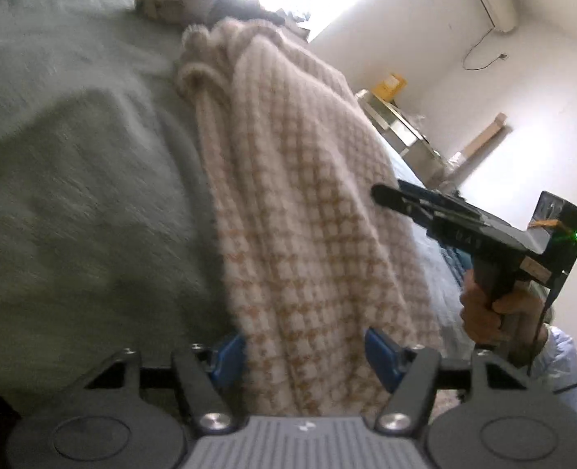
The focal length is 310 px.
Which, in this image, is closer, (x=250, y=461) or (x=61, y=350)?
(x=250, y=461)

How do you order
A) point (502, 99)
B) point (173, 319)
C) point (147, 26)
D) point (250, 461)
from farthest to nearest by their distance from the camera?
point (502, 99)
point (147, 26)
point (173, 319)
point (250, 461)

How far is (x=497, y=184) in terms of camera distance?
1.974 metres

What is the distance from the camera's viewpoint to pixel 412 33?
2.168 metres

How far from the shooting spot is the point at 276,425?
0.058 m

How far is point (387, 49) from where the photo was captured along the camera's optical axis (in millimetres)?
2257

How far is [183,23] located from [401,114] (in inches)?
83.71

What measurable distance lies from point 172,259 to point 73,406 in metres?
0.108

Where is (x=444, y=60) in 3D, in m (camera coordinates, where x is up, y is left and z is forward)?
(1.740, -1.460, 2.374)

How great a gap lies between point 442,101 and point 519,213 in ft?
4.312

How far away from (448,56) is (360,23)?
0.991 metres

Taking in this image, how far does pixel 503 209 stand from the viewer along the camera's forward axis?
190.1 centimetres

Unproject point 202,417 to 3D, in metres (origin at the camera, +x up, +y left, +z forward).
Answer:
(-0.041, 0.020, 0.059)

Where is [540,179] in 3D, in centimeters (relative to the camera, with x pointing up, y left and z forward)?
(46.9, -185.7, 171.0)

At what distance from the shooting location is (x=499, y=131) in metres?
2.006

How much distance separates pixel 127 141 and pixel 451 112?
2.921 meters

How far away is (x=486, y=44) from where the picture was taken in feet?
7.267

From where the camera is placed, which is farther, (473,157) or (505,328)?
(473,157)

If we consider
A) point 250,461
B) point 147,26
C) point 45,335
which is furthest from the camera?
point 147,26

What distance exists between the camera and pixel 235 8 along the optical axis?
48.1 cm

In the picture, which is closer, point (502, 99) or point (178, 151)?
point (178, 151)

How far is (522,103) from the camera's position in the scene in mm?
1893

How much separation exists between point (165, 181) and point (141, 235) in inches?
1.87
